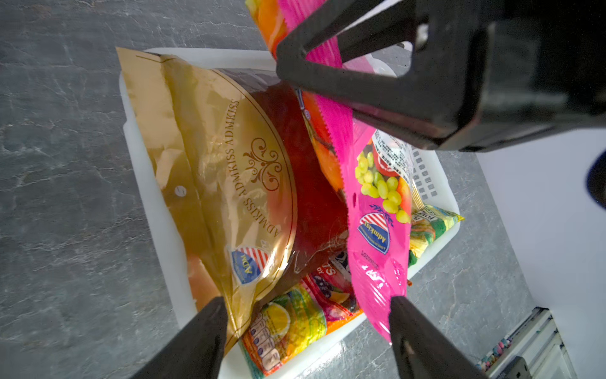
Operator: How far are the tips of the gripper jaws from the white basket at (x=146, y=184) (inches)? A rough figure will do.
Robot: 5
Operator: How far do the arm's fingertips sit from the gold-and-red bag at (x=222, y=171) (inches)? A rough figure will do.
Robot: 4
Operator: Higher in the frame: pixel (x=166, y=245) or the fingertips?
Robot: pixel (x=166, y=245)
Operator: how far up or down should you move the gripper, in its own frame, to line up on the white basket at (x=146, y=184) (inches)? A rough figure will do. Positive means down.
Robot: -1
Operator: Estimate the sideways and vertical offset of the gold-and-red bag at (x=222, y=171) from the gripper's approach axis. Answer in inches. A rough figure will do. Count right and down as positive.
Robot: (-2, -1)
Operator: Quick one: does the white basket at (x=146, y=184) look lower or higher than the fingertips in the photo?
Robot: higher
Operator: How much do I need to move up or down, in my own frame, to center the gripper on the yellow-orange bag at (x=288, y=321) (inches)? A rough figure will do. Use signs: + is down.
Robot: +3
